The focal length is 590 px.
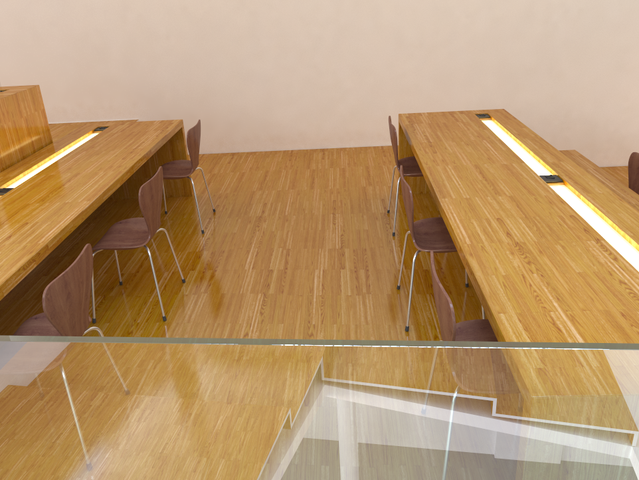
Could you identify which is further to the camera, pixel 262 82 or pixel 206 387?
pixel 262 82

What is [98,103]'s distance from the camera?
5.73 metres

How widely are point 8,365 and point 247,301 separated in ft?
5.59

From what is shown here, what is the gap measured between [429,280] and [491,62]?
311cm

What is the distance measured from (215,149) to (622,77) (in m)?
3.93

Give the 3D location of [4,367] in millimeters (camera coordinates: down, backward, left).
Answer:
(311, -1433, 768)

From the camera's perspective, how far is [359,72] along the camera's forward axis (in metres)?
5.55

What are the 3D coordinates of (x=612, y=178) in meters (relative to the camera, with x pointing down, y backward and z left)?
(-0.38, -3.69, -1.84)

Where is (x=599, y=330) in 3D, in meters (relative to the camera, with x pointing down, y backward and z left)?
(0.25, -1.60, -0.76)

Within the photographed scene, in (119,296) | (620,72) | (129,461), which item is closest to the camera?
(129,461)

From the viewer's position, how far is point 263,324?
287cm

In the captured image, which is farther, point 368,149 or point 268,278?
point 368,149

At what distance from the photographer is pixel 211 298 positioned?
314 cm

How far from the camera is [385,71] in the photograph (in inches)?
218

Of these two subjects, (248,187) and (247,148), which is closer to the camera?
(248,187)

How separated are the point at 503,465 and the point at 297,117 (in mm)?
4716

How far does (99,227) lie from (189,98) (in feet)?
6.54

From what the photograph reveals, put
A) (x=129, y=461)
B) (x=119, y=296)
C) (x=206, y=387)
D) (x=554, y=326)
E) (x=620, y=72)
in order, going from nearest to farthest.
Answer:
(x=206, y=387) < (x=129, y=461) < (x=554, y=326) < (x=119, y=296) < (x=620, y=72)

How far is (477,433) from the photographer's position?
1.37 metres

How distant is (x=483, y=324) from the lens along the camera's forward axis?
204cm

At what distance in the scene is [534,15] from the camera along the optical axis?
5.31m

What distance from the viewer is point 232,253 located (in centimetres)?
366

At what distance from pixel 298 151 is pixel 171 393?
4564 mm
